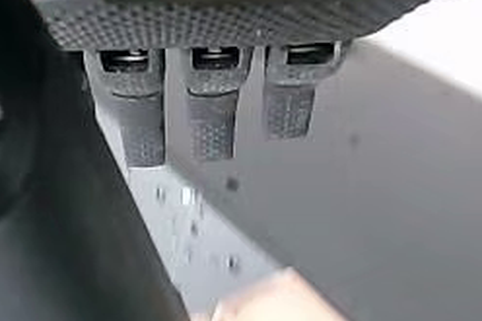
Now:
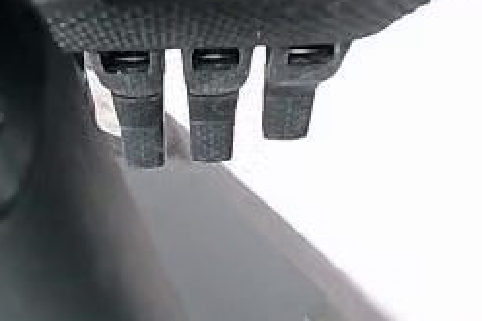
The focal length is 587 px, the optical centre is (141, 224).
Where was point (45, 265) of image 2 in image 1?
on the gripper
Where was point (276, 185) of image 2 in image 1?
[463, 59]
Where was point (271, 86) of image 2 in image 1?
on the gripper
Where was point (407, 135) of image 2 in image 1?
out of view
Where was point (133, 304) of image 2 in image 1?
on the gripper
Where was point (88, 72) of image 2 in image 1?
on the gripper
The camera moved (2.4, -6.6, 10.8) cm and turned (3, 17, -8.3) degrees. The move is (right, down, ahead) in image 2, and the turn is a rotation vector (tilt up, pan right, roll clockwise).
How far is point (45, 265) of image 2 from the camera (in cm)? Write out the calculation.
Match in image 1: it moves with the camera, so can't triangulate
Estimated depth ~ 5.9 cm
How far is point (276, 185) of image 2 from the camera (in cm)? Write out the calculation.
Match in image 1: (463, 59)
Lens distortion: small
With the camera's turn undone = (463, 59) rotated by (-3, -17, 8.3) degrees = (277, 138)
Disparity in y = 138 - 185 = -47 px
Pixels from centre = 138 - 224 = -86 px
Depth = (focal length * move down - pixels from centre * move ahead) / disparity = (587 * (-6.6) - (-86) * 10.8) / (-47) = (-3874.2 - (-928.8)) / (-47) = -2945.4 / (-47) = 62.7 cm
